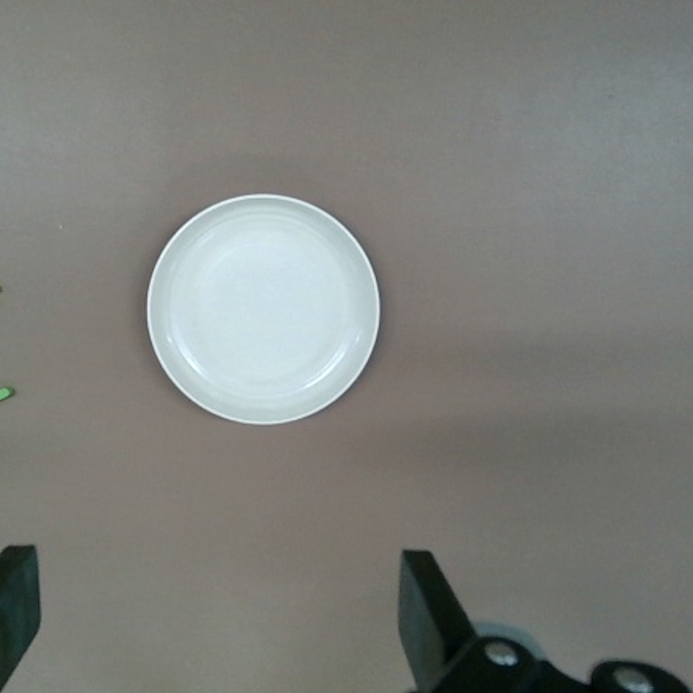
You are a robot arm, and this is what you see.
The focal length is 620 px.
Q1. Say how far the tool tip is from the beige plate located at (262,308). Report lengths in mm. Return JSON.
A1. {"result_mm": 390}

